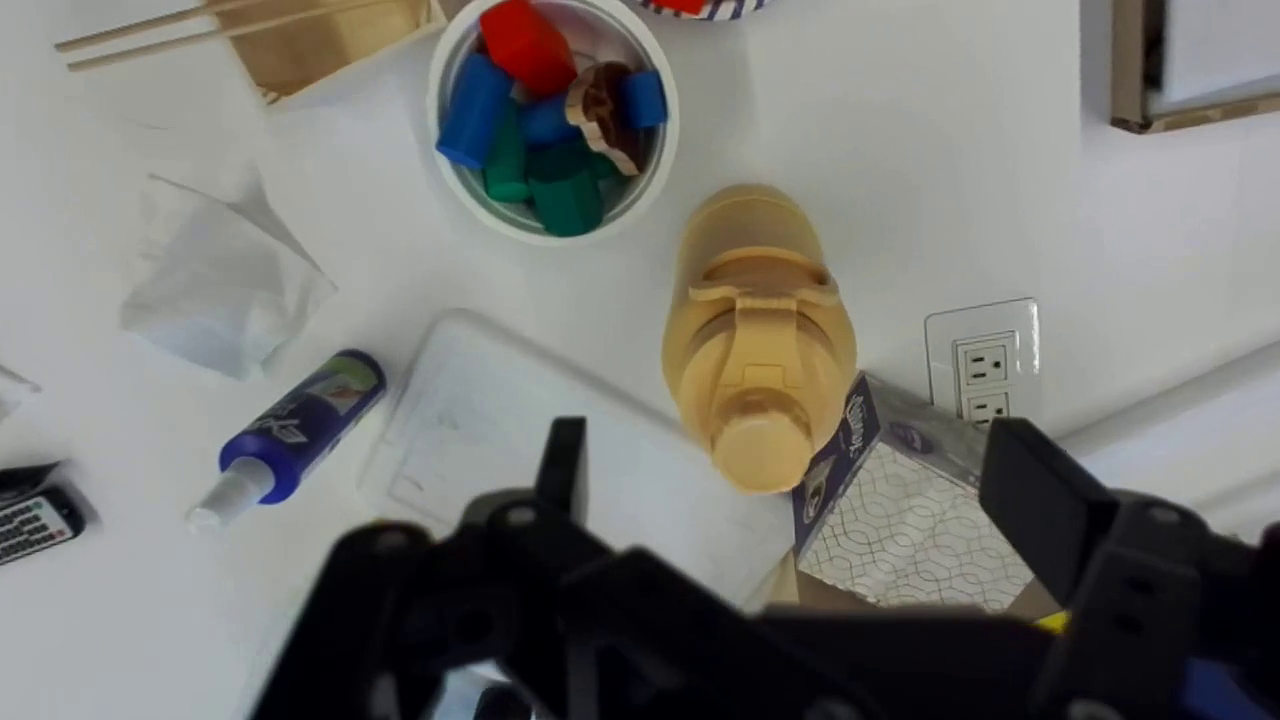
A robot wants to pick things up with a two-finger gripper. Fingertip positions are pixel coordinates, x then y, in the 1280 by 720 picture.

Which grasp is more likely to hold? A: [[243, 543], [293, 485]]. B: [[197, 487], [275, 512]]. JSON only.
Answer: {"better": "B", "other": "slips"}

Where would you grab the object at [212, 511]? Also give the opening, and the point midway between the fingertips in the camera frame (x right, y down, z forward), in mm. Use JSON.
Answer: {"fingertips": [[187, 452], [293, 504]], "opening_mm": 67, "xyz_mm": [-238, 69, 432]}

